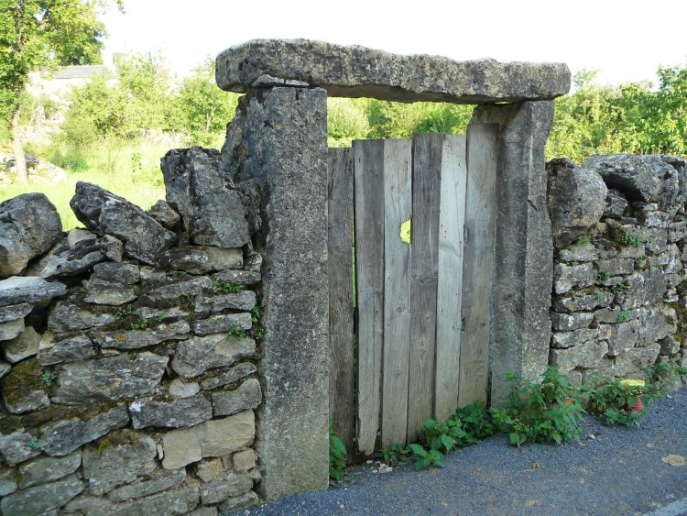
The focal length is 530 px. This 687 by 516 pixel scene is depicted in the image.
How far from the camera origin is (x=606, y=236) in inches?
156

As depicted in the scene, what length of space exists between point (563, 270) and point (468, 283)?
67cm

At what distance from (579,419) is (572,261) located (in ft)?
3.62

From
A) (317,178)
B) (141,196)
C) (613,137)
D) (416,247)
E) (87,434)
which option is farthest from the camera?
(613,137)

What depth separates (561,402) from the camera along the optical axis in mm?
3387

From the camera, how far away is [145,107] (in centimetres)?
1579

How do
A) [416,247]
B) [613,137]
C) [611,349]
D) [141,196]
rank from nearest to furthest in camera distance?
[416,247], [611,349], [141,196], [613,137]

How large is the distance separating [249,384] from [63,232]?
112cm

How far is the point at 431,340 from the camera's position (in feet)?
11.4

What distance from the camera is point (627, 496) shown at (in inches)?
118

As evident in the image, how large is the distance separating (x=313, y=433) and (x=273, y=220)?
3.71ft

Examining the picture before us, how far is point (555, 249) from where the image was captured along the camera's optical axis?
3.65 meters

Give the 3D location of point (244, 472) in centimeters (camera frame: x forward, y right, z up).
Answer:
(267, -50, -107)

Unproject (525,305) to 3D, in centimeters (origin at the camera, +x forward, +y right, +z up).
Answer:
(350, 119, -31)

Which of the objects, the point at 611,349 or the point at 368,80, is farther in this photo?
the point at 611,349

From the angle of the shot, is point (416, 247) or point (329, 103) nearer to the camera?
point (416, 247)

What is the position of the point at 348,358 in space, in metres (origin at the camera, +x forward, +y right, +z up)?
(3.22, 0.03, -0.61)

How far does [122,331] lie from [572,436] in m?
2.84

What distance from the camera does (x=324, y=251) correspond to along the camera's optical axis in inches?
108

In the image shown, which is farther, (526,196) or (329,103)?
(329,103)

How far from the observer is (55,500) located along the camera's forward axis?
2.20 m

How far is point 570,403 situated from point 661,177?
1.98 meters

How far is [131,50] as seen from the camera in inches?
712
